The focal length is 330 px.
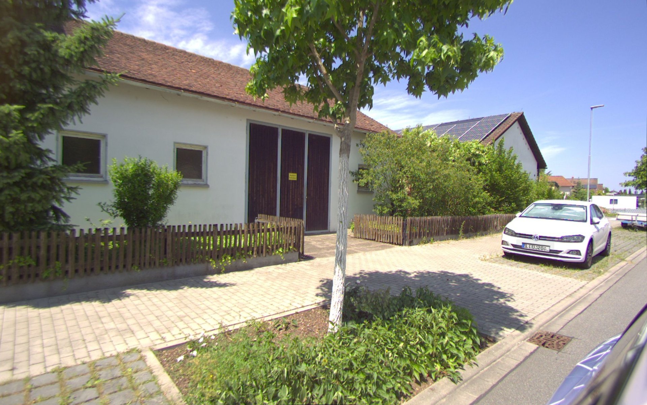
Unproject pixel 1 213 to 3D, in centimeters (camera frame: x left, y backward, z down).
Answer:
(382, -402, 17)

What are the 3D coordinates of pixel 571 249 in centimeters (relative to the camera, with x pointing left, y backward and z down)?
(-534, -708, 104)

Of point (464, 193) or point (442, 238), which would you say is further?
point (464, 193)

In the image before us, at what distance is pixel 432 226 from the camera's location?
33.6 feet

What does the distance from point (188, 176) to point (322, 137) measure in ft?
14.9

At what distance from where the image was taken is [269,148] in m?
9.67

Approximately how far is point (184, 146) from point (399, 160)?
21.1 ft

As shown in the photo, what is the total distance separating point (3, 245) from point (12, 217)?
0.36 meters

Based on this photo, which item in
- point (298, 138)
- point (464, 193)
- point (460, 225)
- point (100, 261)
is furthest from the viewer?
point (464, 193)

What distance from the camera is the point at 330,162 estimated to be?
11.2m

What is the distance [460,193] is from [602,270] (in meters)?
5.40

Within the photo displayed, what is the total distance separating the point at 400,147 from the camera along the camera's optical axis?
33.5 ft

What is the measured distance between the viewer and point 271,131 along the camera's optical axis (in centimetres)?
971

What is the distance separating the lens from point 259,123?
9.51 m

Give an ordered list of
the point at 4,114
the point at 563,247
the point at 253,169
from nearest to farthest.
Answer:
the point at 4,114, the point at 563,247, the point at 253,169

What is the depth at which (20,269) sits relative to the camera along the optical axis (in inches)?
159

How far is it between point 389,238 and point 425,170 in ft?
7.49

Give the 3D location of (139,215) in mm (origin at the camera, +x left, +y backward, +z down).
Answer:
(2904, -5397, 255)

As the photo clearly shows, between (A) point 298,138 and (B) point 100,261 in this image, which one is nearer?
(B) point 100,261

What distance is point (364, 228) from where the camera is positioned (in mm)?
10454

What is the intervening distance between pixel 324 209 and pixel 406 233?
2.93 meters

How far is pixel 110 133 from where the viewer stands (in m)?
7.15

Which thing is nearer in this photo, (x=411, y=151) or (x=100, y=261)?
(x=100, y=261)
